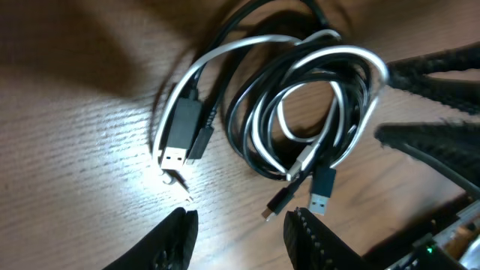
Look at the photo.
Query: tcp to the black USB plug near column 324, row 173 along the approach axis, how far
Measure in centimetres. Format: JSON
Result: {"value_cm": 7.1}
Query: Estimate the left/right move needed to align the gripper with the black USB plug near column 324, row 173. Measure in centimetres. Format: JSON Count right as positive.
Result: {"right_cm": 5.9}
